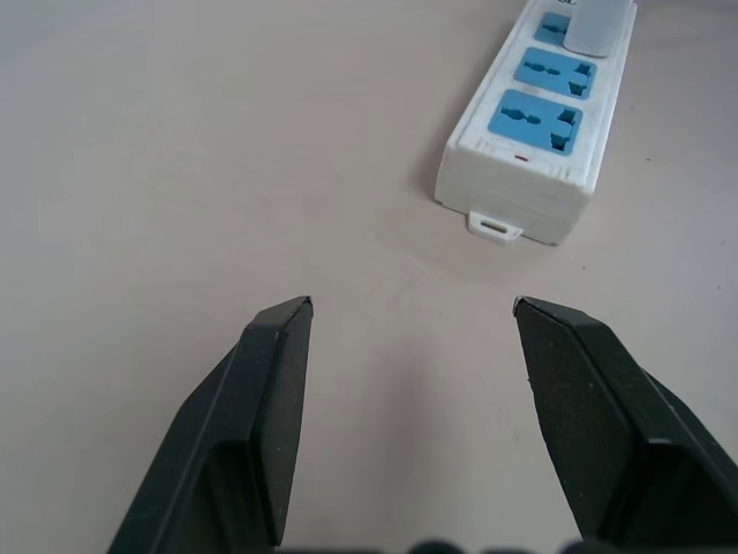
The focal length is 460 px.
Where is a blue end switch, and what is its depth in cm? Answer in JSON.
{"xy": [536, 121], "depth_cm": 17.9}
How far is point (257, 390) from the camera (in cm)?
6.5
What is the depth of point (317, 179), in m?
0.19
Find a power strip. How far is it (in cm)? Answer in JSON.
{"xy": [524, 152], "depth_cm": 16.6}
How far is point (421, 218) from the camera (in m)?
0.18
